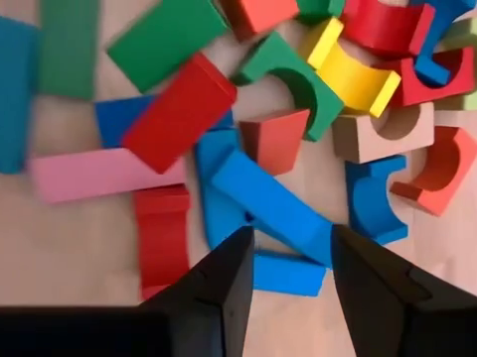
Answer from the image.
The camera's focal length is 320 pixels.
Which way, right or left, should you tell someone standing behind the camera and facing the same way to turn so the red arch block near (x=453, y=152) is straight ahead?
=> right
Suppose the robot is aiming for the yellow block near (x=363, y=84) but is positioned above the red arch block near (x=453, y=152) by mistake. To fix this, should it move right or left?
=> left
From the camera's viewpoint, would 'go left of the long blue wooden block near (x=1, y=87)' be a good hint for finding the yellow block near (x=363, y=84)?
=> no
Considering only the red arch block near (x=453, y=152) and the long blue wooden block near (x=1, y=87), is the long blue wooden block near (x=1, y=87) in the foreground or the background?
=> the foreground
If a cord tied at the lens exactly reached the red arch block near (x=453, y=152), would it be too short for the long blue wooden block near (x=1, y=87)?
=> no
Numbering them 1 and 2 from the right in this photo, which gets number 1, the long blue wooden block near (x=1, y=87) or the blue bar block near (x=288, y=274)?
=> the blue bar block
